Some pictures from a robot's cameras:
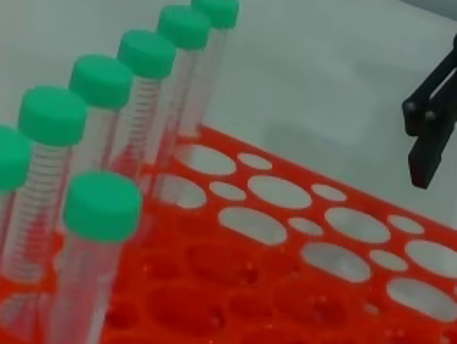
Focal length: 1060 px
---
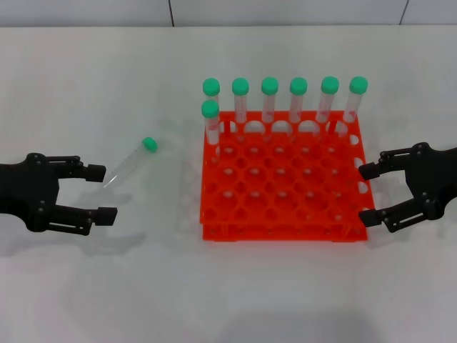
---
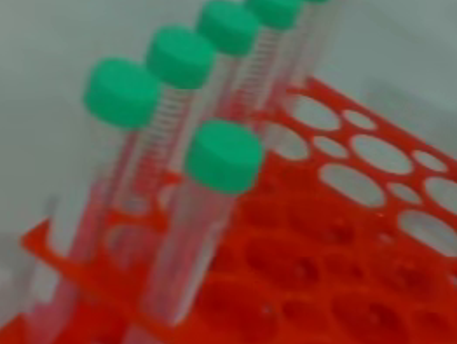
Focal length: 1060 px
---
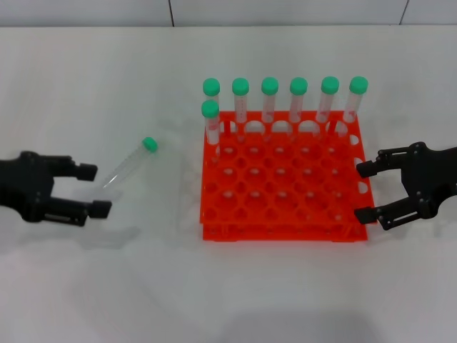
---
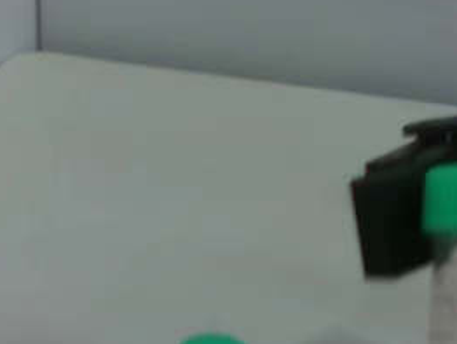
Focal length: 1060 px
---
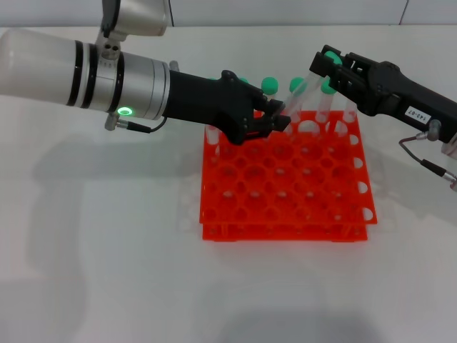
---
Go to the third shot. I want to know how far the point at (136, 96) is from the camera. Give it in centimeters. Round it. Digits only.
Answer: 30
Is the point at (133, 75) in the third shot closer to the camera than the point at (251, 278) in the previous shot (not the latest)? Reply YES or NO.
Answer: YES
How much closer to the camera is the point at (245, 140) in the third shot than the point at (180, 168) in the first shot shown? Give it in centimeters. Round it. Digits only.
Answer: 15
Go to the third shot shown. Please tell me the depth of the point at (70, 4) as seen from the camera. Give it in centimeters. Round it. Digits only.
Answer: 58
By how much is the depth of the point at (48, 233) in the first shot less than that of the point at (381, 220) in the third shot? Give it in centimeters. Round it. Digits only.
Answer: 7
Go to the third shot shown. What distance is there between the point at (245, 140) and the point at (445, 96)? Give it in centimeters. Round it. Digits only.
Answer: 38
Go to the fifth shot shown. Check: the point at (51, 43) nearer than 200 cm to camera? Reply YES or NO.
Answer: YES
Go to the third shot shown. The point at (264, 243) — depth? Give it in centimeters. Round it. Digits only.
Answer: 38
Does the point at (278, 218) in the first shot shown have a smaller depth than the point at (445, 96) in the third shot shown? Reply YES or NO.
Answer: YES
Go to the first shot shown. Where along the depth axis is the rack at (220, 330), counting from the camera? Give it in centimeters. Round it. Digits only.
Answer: 37
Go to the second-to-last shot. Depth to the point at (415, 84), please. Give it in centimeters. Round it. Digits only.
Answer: 76
